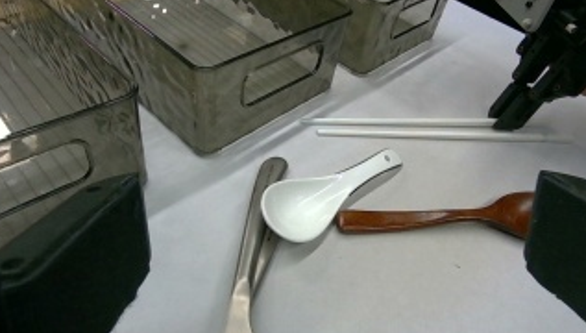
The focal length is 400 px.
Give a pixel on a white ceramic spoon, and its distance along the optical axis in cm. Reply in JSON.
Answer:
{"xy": [307, 208], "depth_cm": 25.9}

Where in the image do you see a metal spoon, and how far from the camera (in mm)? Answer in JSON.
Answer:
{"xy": [265, 256], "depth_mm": 241}

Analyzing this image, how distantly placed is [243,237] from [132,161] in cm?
8.1

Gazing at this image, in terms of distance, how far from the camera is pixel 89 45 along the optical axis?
24.5 cm

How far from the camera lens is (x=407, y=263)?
0.255 meters

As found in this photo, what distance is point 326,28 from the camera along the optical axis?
0.299 m

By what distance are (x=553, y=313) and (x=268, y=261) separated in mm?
180

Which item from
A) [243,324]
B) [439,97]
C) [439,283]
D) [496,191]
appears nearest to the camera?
[243,324]

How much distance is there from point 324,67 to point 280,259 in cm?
17.1

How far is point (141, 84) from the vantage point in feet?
0.987

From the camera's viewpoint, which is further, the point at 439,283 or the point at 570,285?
the point at 439,283

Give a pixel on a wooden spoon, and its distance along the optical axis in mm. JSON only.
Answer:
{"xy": [431, 217], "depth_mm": 273}

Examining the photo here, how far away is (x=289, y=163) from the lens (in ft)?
0.986

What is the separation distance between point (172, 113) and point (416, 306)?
206 millimetres

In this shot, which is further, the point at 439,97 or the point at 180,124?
the point at 439,97

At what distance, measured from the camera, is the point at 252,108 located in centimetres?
29.5

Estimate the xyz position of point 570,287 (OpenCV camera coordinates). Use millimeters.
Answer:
(55, 24, 77)

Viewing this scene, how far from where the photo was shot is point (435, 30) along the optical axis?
485 mm

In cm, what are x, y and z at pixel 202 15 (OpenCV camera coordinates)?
(-9.7, -16.2, 42.7)

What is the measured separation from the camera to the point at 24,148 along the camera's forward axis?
18.8 centimetres
